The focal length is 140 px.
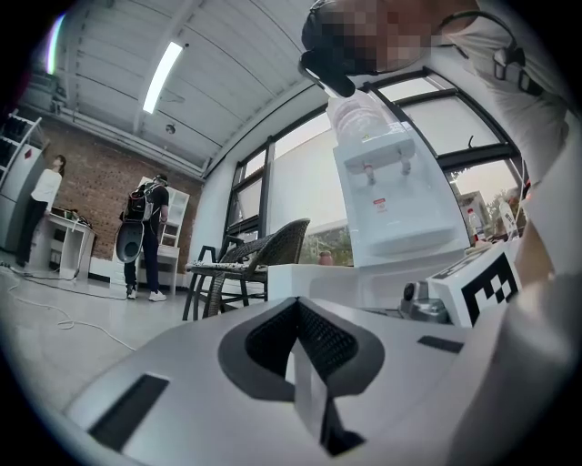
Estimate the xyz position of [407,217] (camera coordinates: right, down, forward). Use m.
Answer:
(0.305, -0.039, 0.302)

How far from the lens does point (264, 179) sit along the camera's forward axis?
175.9cm

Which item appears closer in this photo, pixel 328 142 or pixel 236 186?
pixel 328 142

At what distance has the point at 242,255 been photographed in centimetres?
80.2

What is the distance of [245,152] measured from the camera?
2330 mm

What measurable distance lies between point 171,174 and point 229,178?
4.841ft

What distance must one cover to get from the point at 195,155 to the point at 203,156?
0.173 meters

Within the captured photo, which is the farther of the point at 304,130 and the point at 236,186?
the point at 236,186

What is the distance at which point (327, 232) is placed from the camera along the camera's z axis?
1.159 metres

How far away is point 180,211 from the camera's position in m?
2.242

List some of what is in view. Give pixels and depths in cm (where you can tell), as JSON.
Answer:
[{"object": "dark wicker chair", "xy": [265, 251], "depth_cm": 39.0}, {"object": "dispenser", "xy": [390, 191], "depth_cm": 34.5}, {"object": "clear bottle", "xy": [364, 113]}]

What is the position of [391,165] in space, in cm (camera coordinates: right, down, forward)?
(31.2, -21.2, 35.6)

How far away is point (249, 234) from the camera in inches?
74.28

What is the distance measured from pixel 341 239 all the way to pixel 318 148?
109.2cm

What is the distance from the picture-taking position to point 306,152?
154.6cm

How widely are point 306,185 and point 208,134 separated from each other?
91.93 inches

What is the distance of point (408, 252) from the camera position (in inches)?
10.17

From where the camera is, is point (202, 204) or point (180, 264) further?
point (202, 204)
